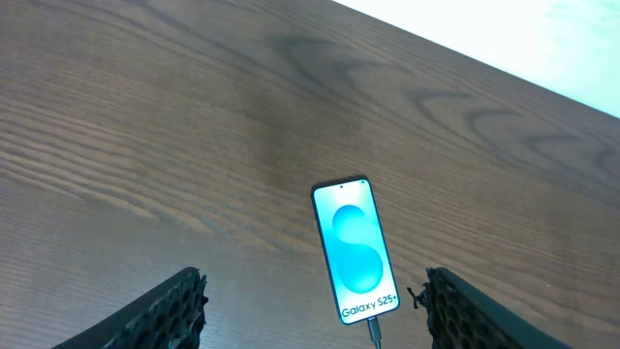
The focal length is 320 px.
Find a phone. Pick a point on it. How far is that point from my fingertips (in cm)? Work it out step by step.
Where the fingertips would meet: at (309, 286), depth ≈ 9.5 cm
Phone: at (362, 279), depth ≈ 35.9 cm
Forward = object depth − fingertip depth = 35.9 − 9.5 = 26.4 cm
Right of the fingertips ≈ 5.8 cm
Down from the fingertips ≈ 8.6 cm
Distance = √(forward² + right² + down²) = √(26.4² + 5.8² + 8.6²) = 28.4 cm
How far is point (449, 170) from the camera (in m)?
0.43
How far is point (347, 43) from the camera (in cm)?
43.3
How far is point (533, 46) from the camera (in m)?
0.44
